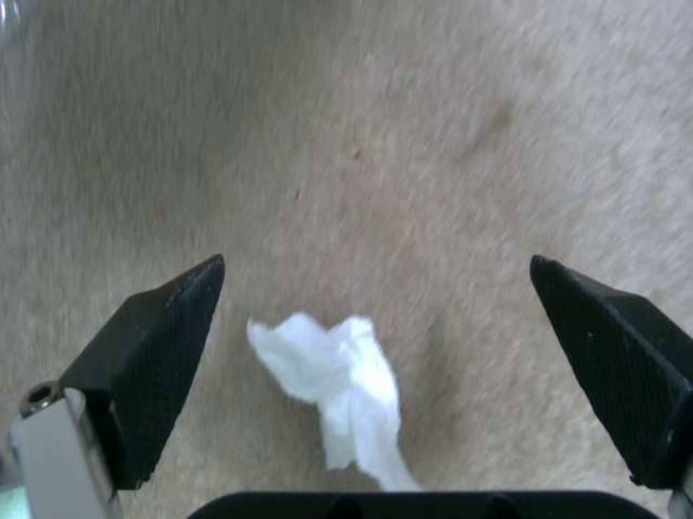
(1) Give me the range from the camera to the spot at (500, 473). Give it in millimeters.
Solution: It's 180 mm away.
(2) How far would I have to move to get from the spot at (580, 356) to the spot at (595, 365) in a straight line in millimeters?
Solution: About 6 mm apart.
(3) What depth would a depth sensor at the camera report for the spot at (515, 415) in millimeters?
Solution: It's about 182 mm away.
